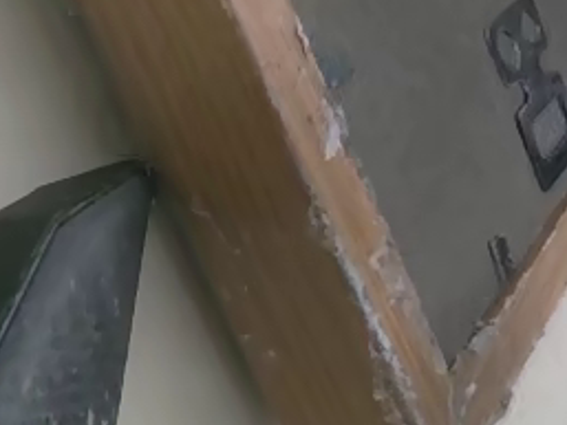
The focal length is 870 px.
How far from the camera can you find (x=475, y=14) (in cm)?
12.9

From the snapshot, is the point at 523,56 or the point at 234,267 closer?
the point at 234,267

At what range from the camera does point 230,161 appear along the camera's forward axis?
88mm

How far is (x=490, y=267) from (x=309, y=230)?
0.043 meters

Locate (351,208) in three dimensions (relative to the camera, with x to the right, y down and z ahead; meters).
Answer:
(0.007, -0.001, 0.088)

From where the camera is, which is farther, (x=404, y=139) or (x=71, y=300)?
(x=404, y=139)

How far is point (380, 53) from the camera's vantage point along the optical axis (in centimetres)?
10.4

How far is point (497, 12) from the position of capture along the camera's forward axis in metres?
0.135

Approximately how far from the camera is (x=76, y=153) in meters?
0.102

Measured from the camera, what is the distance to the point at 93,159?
0.099 metres

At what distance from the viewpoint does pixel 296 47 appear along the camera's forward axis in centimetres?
8.7

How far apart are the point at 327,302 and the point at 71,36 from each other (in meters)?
0.043

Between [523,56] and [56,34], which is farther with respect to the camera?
[523,56]

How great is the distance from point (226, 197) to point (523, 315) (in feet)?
0.177

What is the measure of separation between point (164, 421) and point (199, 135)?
36 millimetres

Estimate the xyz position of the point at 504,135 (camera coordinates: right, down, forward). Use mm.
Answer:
(33, -12, 129)

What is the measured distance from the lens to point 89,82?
0.337 ft

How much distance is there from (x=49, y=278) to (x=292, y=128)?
0.085 feet

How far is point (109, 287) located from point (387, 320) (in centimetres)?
2.8

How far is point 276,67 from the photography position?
0.083 metres

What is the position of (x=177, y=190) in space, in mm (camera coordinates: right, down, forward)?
(-11, -3, 94)
